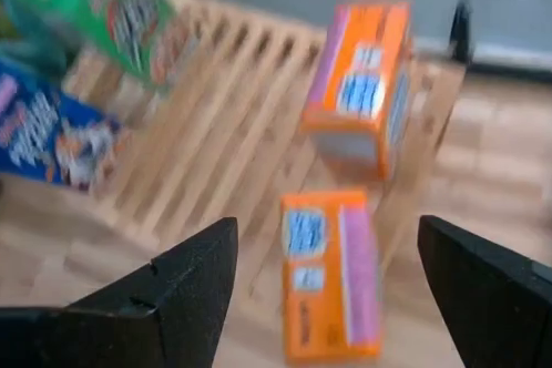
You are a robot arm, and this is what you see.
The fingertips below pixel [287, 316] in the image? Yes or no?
No.
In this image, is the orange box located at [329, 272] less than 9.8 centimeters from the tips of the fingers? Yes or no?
Yes.
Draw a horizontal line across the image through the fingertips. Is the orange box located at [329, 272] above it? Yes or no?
No.
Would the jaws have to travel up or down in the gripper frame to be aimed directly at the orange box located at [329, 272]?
Down.
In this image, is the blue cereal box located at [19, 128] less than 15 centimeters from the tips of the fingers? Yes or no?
No.
